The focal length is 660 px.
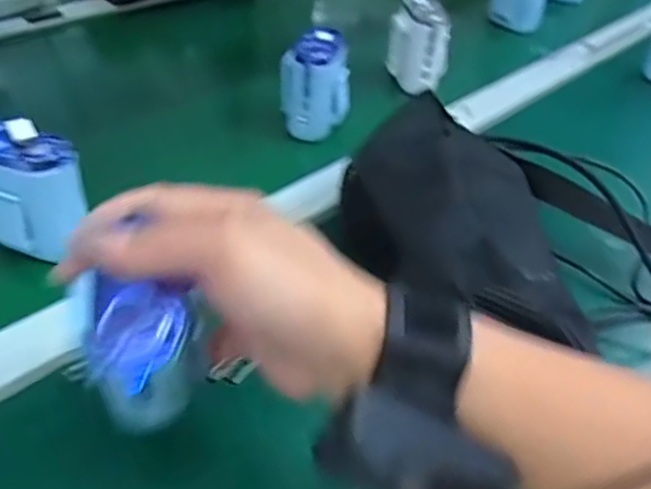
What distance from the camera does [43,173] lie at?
413 millimetres

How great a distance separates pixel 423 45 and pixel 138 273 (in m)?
0.478

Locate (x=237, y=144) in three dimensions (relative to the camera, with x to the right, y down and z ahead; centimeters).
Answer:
(-13.3, -15.2, 99.8)

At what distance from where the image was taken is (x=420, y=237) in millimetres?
392

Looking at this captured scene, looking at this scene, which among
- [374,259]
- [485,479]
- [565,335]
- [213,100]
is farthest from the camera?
[213,100]

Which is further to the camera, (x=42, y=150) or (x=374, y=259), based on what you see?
(x=374, y=259)

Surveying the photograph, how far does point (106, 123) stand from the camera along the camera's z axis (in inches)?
34.53

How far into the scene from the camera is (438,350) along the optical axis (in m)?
0.250

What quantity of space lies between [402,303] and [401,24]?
1.576 ft

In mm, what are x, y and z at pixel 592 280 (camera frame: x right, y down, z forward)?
(193, 26, 476)

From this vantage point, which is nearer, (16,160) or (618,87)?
(16,160)

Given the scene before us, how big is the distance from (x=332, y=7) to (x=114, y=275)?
3.091 feet

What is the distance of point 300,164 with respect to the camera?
108.1cm

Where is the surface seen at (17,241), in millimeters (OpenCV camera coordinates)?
(-201, -2, 431)

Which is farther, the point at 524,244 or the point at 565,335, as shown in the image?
the point at 524,244

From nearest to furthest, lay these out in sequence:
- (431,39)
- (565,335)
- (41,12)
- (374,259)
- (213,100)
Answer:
(565,335)
(374,259)
(431,39)
(41,12)
(213,100)

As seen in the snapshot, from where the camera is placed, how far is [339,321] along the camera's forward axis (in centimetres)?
24.8

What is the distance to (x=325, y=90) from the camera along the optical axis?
1.913 ft

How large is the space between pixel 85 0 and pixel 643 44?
647 millimetres

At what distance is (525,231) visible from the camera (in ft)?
1.386

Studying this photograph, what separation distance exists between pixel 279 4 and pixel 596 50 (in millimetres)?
449

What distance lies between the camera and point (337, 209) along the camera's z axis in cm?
48.2

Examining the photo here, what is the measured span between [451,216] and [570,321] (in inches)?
3.62
